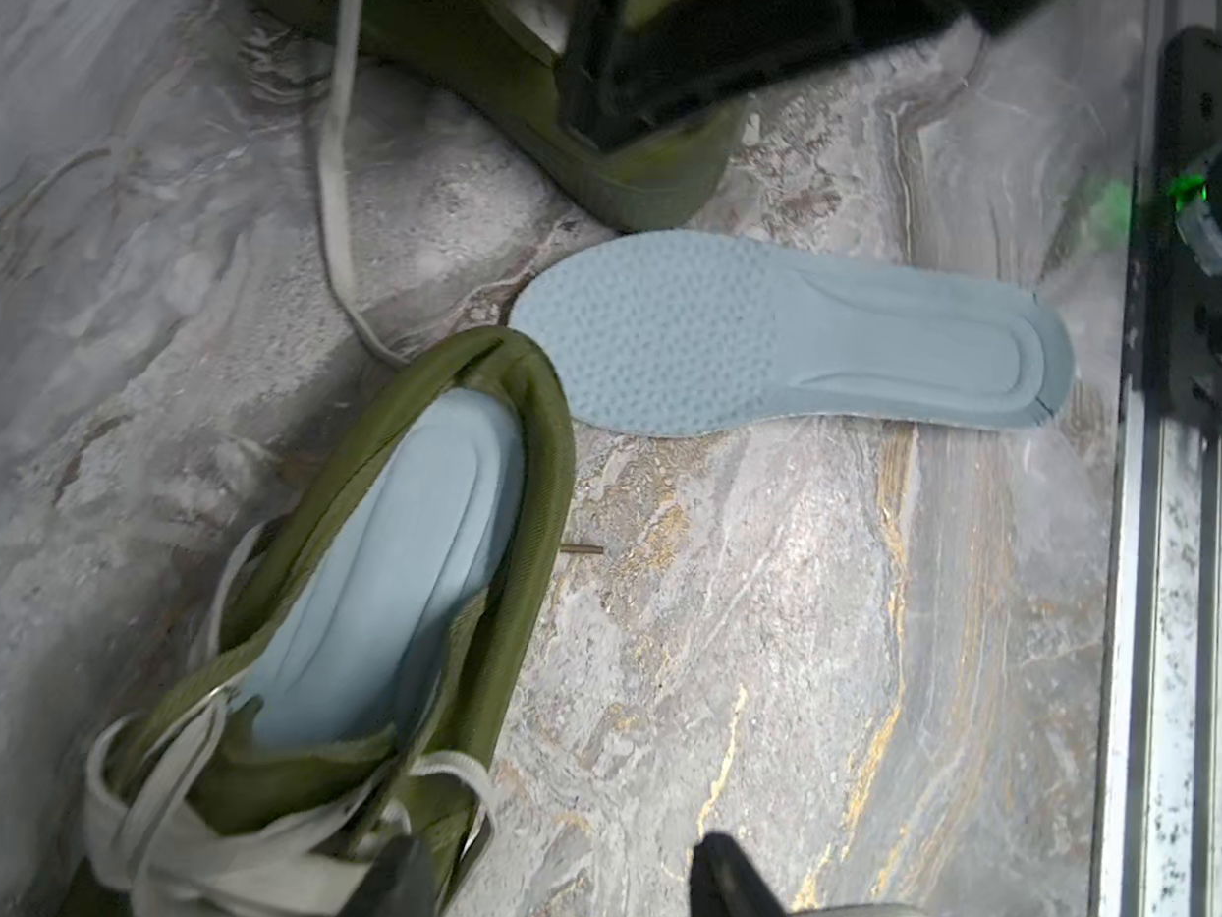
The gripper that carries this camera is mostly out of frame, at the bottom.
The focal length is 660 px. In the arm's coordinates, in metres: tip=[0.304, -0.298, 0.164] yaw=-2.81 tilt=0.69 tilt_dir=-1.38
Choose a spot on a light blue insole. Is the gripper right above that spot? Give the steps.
Light blue insole: at (696, 333)
Going straight down, the gripper lands at: (523, 742)
Offset right in the image ≈ 0.071 m
Offset up in the image ≈ 0.153 m
Image right, in the arm's axes = (cos(yaw), sin(yaw)) = (cos(-2.81), sin(-2.81)) = (-0.946, -0.326)
Image up, in the arm's axes = (-sin(yaw), cos(yaw)) = (0.326, -0.946)
Move = offset right · image right + offset up · image up = 0.071 · (-0.946, -0.326) + 0.153 · (0.326, -0.946) = (-0.017, -0.168) m
Target = tip + move = (0.304, -0.298) + (-0.017, -0.168) = (0.287, -0.466) m
Distance to move = √((-0.017)² + (-0.168)²) = 0.169 m
Lined up (within 0.02 m)? 0.169 ≥ 0.02, so no
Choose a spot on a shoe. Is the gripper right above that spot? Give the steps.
Shoe: at (441, 23)
Going straight down, the gripper lands at: (523, 742)
Offset right in the image ≈ -0.033 m
Offset up in the image ≈ 0.232 m
Image right, in the arm's axes = (cos(yaw), sin(yaw)) = (cos(-2.81), sin(-2.81)) = (-0.946, -0.326)
Image up, in the arm's axes = (-sin(yaw), cos(yaw)) = (0.326, -0.946)
Move = offset right · image right + offset up · image up = -0.033 · (-0.946, -0.326) + 0.232 · (0.326, -0.946) = (0.107, -0.209) m
Target = tip + move = (0.304, -0.298) + (0.107, -0.209) = (0.411, -0.507) m
Distance to move = √(0.107² + (-0.209)²) = 0.235 m
Lined up (within 0.02 m)? 0.235 ≥ 0.02, so no
